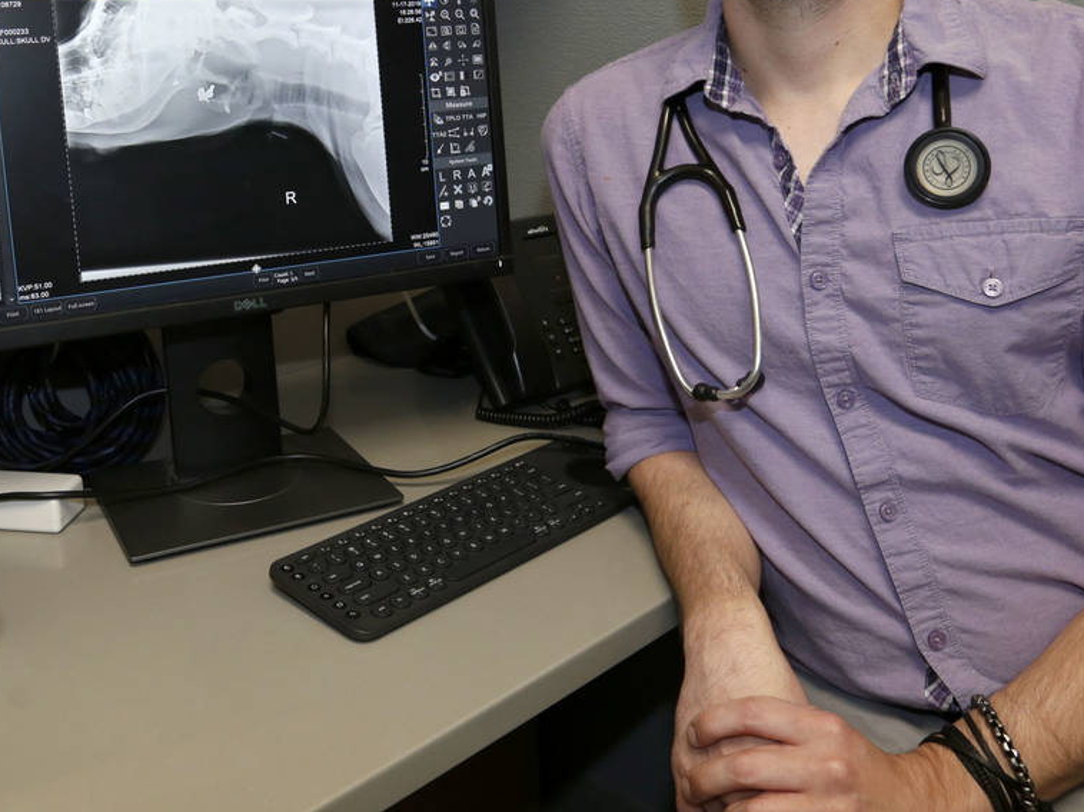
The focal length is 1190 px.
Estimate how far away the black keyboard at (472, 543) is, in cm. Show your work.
Endpoints: (303, 610), (611, 475)
True size ≈ 27.8 cm
Size in pixels = √((611 - 303)² + (610 - 475)²) = 336 px
Depth = focal length × true size / size in pixels = 1190 × 27.8 / 336 = 98.5 cm
